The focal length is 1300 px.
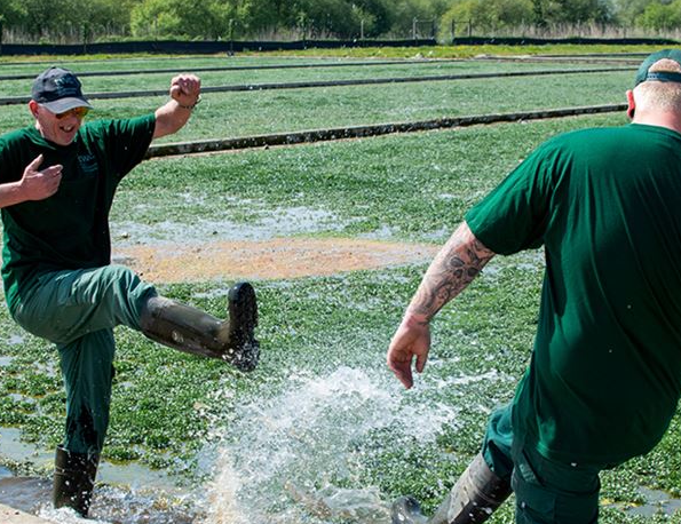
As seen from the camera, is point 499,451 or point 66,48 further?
point 66,48

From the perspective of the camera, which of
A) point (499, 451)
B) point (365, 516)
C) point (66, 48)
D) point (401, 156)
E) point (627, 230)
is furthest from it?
point (66, 48)

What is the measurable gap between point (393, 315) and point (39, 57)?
4812 centimetres

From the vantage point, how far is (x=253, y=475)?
5625mm

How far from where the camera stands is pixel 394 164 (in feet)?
53.9

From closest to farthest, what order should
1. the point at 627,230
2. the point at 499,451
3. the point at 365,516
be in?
1. the point at 627,230
2. the point at 499,451
3. the point at 365,516

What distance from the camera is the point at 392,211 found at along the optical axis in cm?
1280

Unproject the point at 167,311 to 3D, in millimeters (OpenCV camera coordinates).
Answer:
(-654, 188, 4927)

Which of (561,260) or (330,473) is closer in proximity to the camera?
(561,260)

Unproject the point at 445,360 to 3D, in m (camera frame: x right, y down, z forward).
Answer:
(0.59, 0.55, 7.23)

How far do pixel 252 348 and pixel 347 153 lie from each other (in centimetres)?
1263

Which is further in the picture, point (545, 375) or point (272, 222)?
point (272, 222)

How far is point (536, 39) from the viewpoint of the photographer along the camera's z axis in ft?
256

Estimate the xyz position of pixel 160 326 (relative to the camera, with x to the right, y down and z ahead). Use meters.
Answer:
(-0.68, 0.24, 4.93)

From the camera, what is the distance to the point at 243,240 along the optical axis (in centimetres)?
1129

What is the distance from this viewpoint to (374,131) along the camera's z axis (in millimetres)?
20097

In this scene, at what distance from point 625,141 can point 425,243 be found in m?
7.72

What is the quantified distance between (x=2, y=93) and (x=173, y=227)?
741 inches

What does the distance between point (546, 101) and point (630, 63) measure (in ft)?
75.0

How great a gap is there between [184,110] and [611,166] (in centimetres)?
271

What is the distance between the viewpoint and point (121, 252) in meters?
10.8

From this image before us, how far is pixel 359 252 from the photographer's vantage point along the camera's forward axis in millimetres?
10663

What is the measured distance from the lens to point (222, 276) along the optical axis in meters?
9.70
